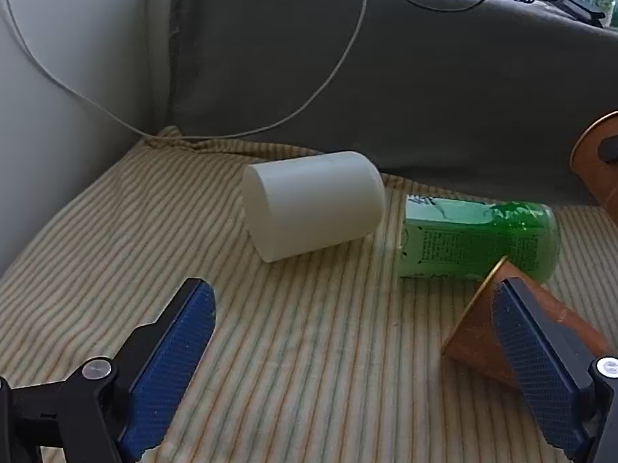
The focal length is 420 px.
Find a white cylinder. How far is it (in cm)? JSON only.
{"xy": [303, 204], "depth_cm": 28.5}
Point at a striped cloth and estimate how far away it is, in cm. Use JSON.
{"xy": [322, 444], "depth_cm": 18.4}
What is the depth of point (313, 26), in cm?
42.7
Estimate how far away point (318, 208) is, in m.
0.290
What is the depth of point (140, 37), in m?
0.456
